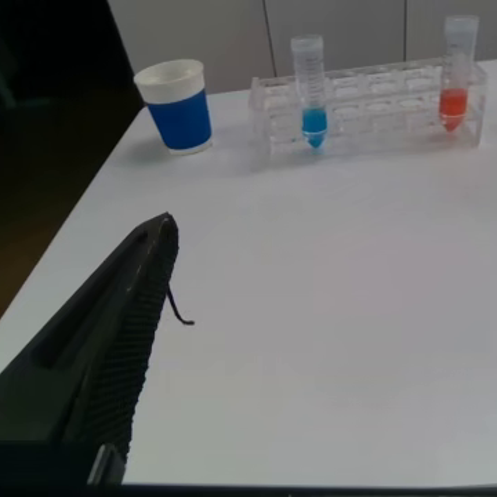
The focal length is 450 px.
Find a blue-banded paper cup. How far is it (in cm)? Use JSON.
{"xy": [170, 83], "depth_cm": 47.0}
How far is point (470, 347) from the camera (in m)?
0.287
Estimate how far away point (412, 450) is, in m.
0.243
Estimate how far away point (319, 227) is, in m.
0.399
